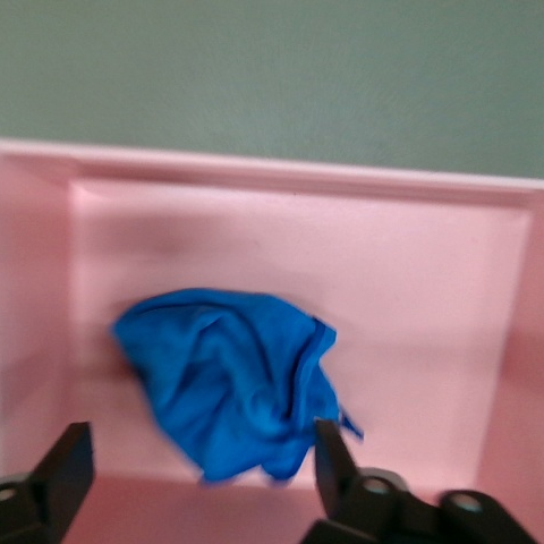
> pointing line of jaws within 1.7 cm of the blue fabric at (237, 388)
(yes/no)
No
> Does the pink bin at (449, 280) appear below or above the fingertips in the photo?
Above
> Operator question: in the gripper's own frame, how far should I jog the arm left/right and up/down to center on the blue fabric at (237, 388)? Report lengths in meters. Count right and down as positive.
[0.015, 0.026]
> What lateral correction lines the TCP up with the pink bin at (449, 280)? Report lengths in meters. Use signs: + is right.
0.163
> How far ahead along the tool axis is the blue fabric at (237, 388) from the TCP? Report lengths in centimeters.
11.1
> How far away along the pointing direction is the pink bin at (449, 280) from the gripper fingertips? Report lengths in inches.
5.6
